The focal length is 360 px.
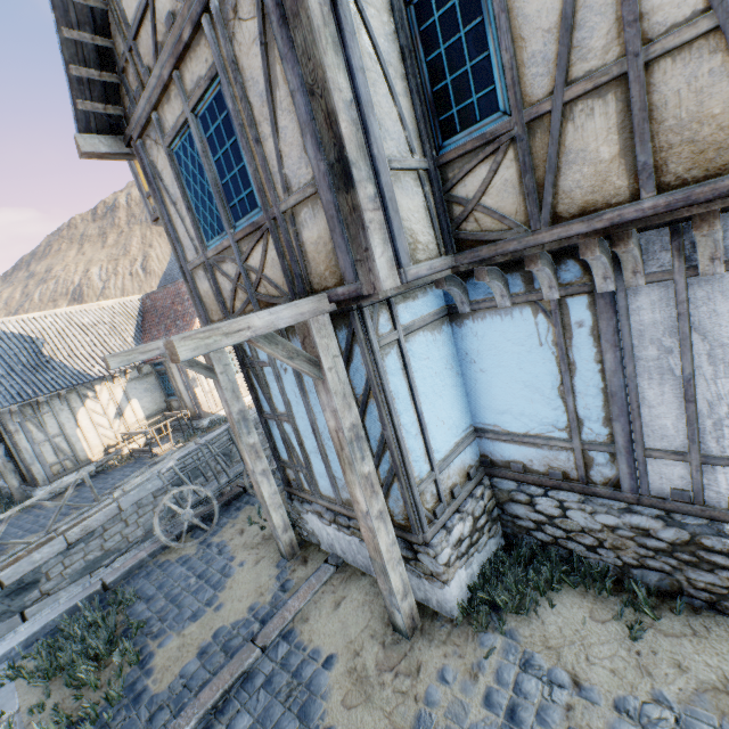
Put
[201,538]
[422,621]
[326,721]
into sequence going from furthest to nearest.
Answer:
1. [201,538]
2. [422,621]
3. [326,721]

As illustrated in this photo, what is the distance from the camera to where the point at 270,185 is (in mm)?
3604

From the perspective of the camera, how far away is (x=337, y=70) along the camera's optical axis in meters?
2.87

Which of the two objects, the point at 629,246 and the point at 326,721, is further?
the point at 326,721

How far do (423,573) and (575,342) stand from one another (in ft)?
10.7

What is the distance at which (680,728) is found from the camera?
2979 millimetres

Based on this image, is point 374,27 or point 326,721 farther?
point 326,721

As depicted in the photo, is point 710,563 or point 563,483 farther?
point 563,483

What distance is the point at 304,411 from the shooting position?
203 inches

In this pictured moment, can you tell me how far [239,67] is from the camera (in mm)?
3381

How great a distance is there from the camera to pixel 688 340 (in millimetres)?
3230

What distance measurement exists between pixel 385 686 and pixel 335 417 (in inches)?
116

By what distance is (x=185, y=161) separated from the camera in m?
4.60

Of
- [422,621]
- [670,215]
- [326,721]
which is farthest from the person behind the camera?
[422,621]

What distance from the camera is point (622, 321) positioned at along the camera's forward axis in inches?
138

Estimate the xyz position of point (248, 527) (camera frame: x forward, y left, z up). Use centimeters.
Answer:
(749, 238, -336)

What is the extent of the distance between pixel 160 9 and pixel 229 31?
4.57ft

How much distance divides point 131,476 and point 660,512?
1387 cm

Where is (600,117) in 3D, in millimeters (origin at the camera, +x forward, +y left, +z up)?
(2693, -1746, 1822)

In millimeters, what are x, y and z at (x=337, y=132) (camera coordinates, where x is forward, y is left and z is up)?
(2904, 213, 1847)

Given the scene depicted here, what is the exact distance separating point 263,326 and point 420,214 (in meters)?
1.84

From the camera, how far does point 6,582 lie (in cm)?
857

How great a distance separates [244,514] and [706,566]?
25.0 feet
